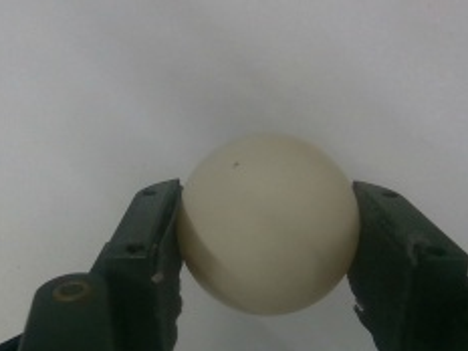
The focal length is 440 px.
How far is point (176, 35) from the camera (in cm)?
19.6
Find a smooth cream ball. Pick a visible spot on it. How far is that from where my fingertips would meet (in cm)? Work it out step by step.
Where the fingertips would meet: pixel (255, 218), depth ≈ 11.2 cm
Smooth cream ball: pixel (267, 218), depth ≈ 7.9 cm
Ahead = object depth - fingertip depth = 7.9 - 11.2 = -3.3 cm
Right of the fingertips ≈ -0.1 cm
Down from the fingertips ≈ -0.2 cm
Total distance = √(ahead² + right² + down²) = √((-3.3)² + (-0.1)² + (-0.2)²) = 3.3 cm
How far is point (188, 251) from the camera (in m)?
0.089
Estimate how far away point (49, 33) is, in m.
0.191
